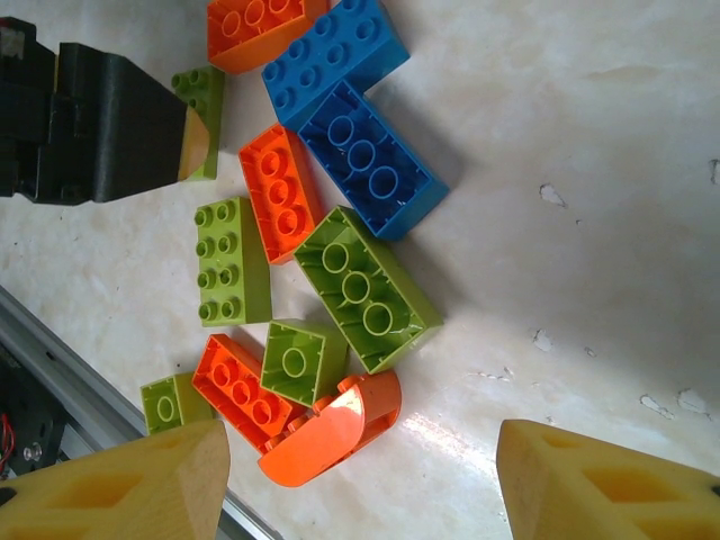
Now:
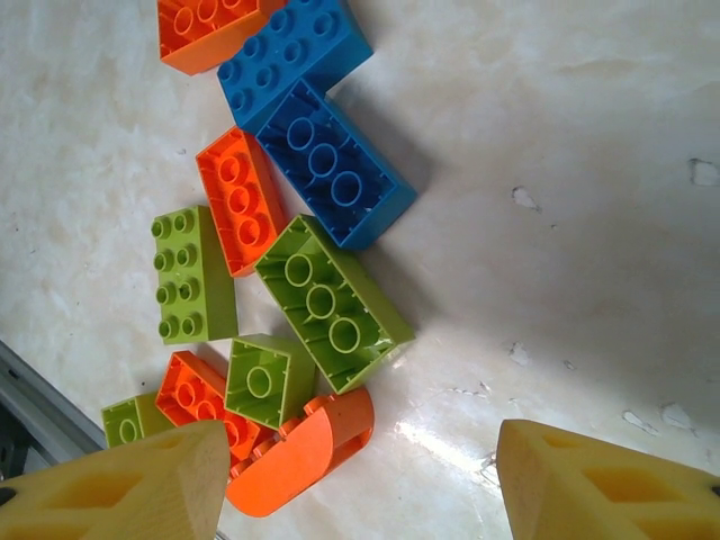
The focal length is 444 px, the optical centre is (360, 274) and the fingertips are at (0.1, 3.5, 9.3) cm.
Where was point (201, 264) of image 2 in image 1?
[240, 251]
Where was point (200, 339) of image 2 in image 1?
[237, 322]
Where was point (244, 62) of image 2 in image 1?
[288, 63]
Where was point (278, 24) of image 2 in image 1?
[322, 28]
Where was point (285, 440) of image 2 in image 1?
[318, 415]
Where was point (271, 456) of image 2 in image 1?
[304, 431]
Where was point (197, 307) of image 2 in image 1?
[236, 292]
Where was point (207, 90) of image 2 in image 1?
[252, 89]
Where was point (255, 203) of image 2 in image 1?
[294, 195]
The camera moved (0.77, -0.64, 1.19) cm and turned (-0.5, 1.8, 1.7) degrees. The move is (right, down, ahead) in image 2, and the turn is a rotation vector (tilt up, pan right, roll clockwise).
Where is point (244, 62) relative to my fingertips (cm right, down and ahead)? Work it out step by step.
In image 1: (288, 63)
Lens distortion: small
Corrected for the turn = (288, 63) rotated by (0.5, -1.8, -1.7) degrees = (267, 59)
Parallax in x = 267 - 244 = 23 px
Pixels from centre = 267 - 360 = -93 px
Depth = (focal length * move right - pixels from centre * move ahead) / parallax = (444 * 0.77 - (-93) * 1.19) / 23 = (341.88 - (-110.67)) / 23 = 452.55 / 23 = 19.7 cm
Right of the camera = (x - centre x) * depth / focal length = (244 - 360) * 19.7 / 444 = -5.1 cm
Down from the camera = (y - centre y) * depth / focal length = (62 - 274) * 19.7 / 444 = -9.4 cm
Offset = (right, down, depth) - fingertips = (-5.1, -9.4, 19.7) - (0.1, 3.5, 9.3) = (-5.2, -12.9, 10.4) cm
If I closed now, would that point be between the fingertips? no
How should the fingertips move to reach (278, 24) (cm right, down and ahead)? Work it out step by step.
In image 1: (322, 28)
Lens distortion: small
Corrected for the turn = (322, 28) rotated by (0.5, -1.8, -1.7) degrees = (300, 24)
Parallax in x = 300 - 278 = 22 px
Pixels from centre = 300 - 360 = -60 px
Depth = (focal length * move right - pixels from centre * move ahead) / parallax = (444 * 0.77 - (-60) * 1.19) / 22 = (341.88 - (-71.4)) / 22 = 413.28 / 22 = 18.8 cm
Right of the camera = (x - centre x) * depth / focal length = (278 - 360) * 18.8 / 444 = -3.5 cm
Down from the camera = (y - centre y) * depth / focal length = (24 - 274) * 18.8 / 444 = -10.6 cm
Offset = (right, down, depth) - fingertips = (-3.5, -10.6, 18.8) - (0.1, 3.5, 9.3) = (-3.6, -14.1, 9.5) cm
If I closed now, would that point be between the fingertips? no
